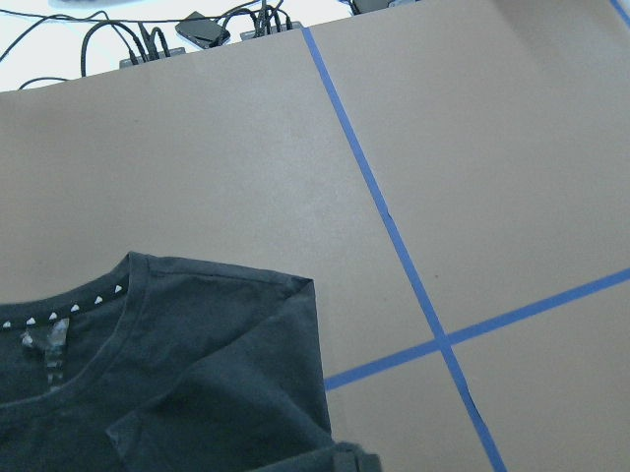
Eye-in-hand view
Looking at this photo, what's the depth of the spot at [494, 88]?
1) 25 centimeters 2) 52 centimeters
2) 52 centimeters
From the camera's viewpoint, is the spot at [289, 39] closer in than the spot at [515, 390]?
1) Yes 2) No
2) No
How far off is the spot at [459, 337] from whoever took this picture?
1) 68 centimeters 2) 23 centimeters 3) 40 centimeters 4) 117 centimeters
3) 40 centimeters
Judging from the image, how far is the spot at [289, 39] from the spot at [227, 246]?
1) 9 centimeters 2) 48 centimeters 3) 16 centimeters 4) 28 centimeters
4) 28 centimeters
